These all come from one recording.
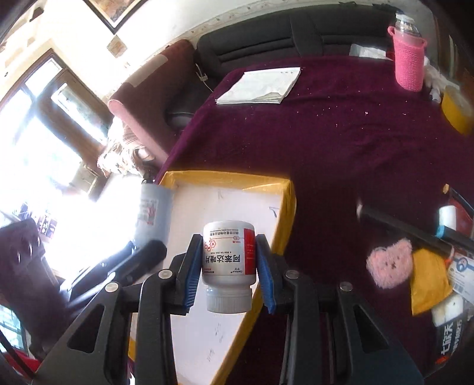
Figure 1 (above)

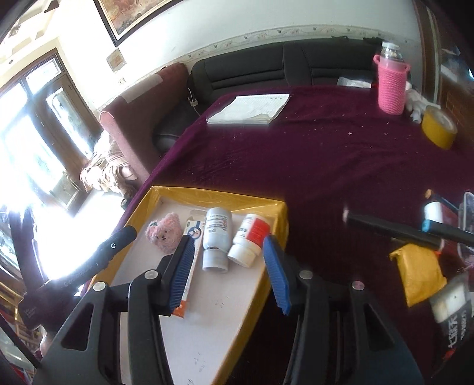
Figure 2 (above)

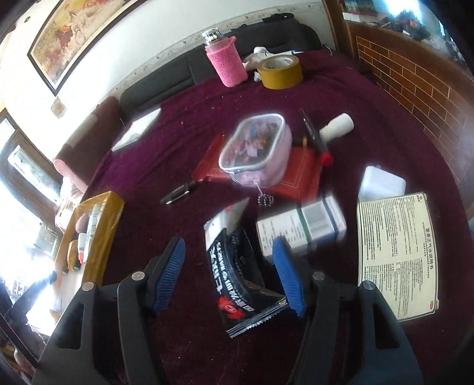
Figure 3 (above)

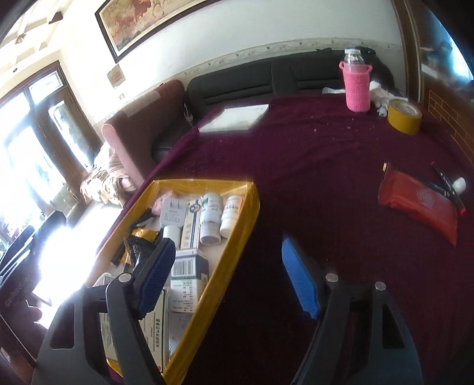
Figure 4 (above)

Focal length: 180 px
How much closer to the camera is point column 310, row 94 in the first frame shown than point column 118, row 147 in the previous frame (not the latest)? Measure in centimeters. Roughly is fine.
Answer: 26
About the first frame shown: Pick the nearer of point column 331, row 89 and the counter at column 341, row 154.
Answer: counter at column 341, row 154
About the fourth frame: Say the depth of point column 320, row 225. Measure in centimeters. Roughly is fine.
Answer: 22
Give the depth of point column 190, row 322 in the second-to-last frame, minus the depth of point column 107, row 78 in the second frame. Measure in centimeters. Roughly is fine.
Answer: -152
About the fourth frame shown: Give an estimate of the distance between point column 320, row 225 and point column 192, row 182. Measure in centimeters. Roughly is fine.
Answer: 22
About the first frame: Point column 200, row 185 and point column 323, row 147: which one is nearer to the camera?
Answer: point column 323, row 147
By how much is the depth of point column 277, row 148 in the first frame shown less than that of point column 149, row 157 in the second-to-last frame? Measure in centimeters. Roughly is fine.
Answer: 12
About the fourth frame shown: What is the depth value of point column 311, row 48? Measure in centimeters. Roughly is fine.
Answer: 104
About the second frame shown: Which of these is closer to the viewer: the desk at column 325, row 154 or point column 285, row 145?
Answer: desk at column 325, row 154
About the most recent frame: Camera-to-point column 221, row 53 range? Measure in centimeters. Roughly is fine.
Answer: 132
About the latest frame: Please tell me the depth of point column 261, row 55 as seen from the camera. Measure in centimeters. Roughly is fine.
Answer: 124
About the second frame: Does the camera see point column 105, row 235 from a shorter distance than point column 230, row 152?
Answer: no
